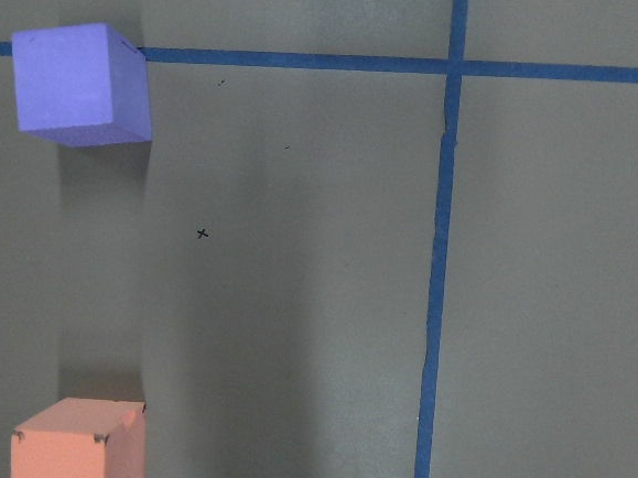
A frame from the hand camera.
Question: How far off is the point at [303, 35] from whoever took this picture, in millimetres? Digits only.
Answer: 353

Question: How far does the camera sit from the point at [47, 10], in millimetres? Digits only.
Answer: 363

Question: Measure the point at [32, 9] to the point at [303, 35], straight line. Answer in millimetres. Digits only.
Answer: 197

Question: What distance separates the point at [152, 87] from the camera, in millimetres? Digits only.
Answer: 359

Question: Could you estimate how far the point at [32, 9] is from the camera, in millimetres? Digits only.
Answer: 364

